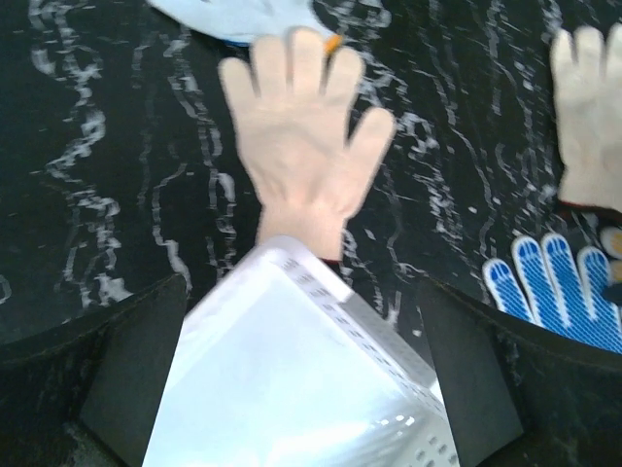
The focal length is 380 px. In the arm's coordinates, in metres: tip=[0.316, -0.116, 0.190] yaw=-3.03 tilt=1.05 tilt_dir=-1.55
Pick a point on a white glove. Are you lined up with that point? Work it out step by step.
White glove: at (312, 175)
Spot straight below the gripper: (274, 295)
Error right in the image ≈ 0.031 m
Error up in the image ≈ 0.103 m
Image right, in the arm's axes = (cos(yaw), sin(yaw)) = (cos(-3.03), sin(-3.03)) = (-0.994, -0.111)
Image up, in the arm's axes = (-sin(yaw), cos(yaw)) = (0.111, -0.994)
Move = error right × image right + error up × image up = 0.031 × (-0.994, -0.111) + 0.103 × (0.111, -0.994) = (-0.019, -0.106) m
Goal = tip + move = (0.316, -0.116) + (-0.019, -0.106) = (0.297, -0.222) m
Distance to move = √((-0.019)² + (-0.106)²) = 0.108 m
Lined up (within 0.02 m)? 0.108 ≥ 0.02, so no
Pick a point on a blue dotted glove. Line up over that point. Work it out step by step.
Blue dotted glove: at (562, 301)
Spot straight below the gripper: (274, 295)
Error right in the image ≈ 0.263 m
Error up in the image ≈ -0.005 m
Image right, in the arm's axes = (cos(yaw), sin(yaw)) = (cos(-3.03), sin(-3.03)) = (-0.994, -0.111)
Image up, in the arm's axes = (-sin(yaw), cos(yaw)) = (0.111, -0.994)
Move = error right × image right + error up × image up = 0.263 × (-0.994, -0.111) + (-0.005) × (0.111, -0.994) = (-0.262, -0.024) m
Goal = tip + move = (0.316, -0.116) + (-0.262, -0.024) = (0.054, -0.140) m
Distance to move = √((-0.262)² + (-0.024)²) = 0.263 m
Lined up before the move (within 0.02 m)? 0.263 ≥ 0.02, so no
